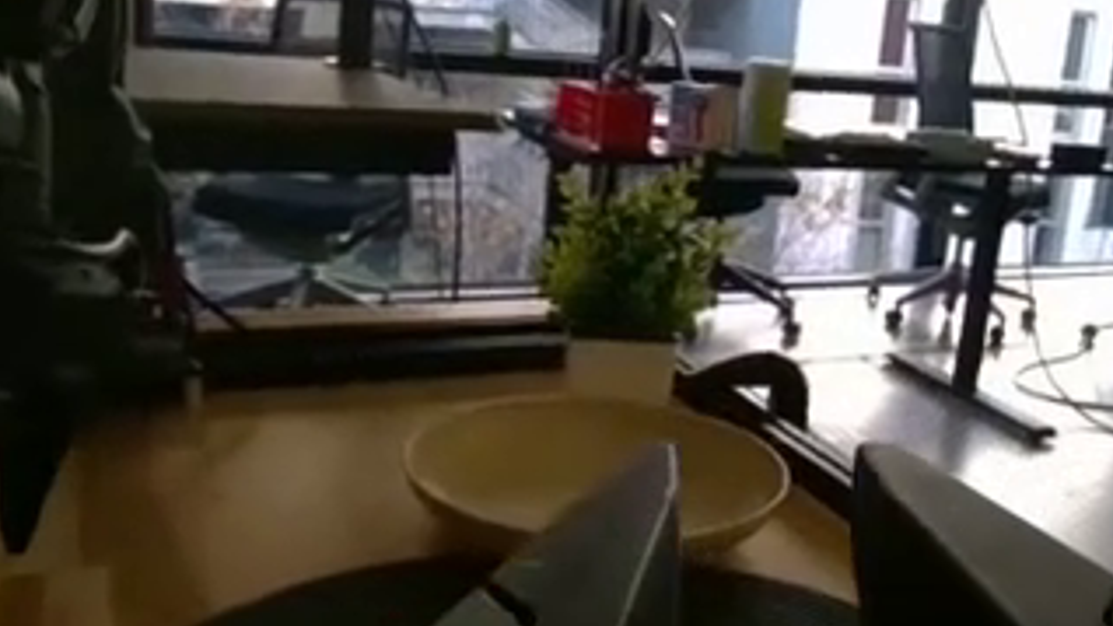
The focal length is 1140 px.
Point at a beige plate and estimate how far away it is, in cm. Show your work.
Pixel: (509, 459)
Endpoints: (407, 469), (788, 476)
Size in pixels = sqrt((788 - 407)^2 + (476 - 469)^2) = 381 px
True size ≈ 19.3 cm
Distance = focal length * true size / size in pixels = 1140 * 19.3 / 381 = 57.7 cm
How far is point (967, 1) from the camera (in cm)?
419.3
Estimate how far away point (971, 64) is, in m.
4.069
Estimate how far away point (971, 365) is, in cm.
353.2
